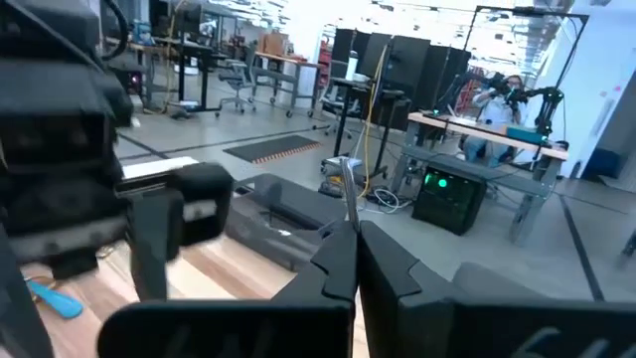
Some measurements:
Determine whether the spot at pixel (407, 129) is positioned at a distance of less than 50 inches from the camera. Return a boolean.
false

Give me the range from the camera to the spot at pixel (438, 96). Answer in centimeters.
301.5 centimeters

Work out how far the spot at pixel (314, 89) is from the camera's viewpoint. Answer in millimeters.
5744 millimeters

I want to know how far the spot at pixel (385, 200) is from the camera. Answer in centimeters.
302.2 centimeters

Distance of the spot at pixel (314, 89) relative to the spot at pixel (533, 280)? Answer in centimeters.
450.1 centimeters

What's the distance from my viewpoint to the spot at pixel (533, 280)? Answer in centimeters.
220.8 centimeters

